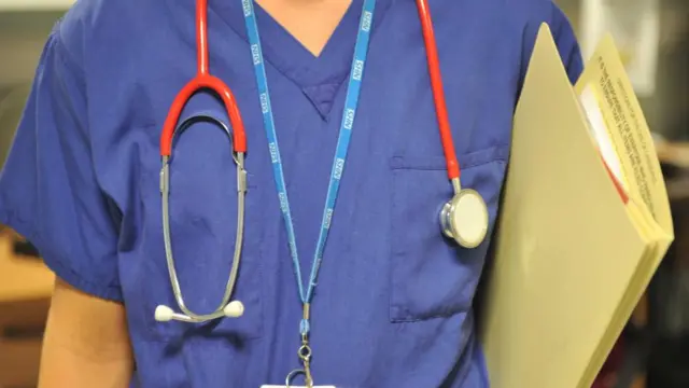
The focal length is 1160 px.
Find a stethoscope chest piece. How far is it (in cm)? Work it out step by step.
Pixel: (465, 218)
Opposite edges: (463, 189), (467, 247)
Apparent size = √((467 - 463)² + (247 - 189)²) = 58 px
Real size ≈ 4.6 cm
Distance from the camera = focal length · real size / apparent size = 1160 · 4.6 / 58 = 92.0 cm
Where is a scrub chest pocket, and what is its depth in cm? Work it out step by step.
Pixel: (426, 246)
Opposite edges: (416, 319), (461, 155)
Apparent size = √((461 - 416)² + (319 - 155)²) = 170 px
Real size ≈ 13.5 cm
Distance from the camera = focal length · real size / apparent size = 1160 · 13.5 / 170 = 92.1 cm
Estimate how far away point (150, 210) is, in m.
0.91
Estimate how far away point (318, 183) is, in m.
0.92
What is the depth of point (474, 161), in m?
0.94
